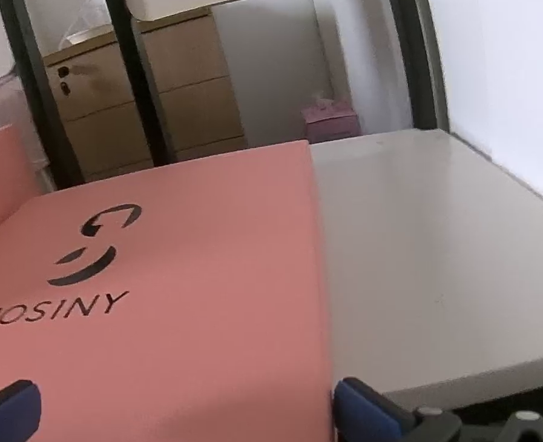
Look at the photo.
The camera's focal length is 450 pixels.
### Find the distance between the spot at pixel 106,376 and the camera. Give it in inches. Leave out the unit.
6.1

### What's the straight distance from the spot at pixel 540,359 over to the spot at pixel 175,351? Give it in inches. Leave out the unit.
6.3

### Estimate the distance that separates the spot at pixel 309,54 and the spot at pixel 505,62. Give it in inches. Leave out the unit.
43.4

### What's the z-distance of the spot at pixel 505,62 from the camera? Give it in inches. Leave out the unit.
13.1

### Report the depth value at the spot at pixel 309,54. Give it in inches. Leave out the unit.
53.6

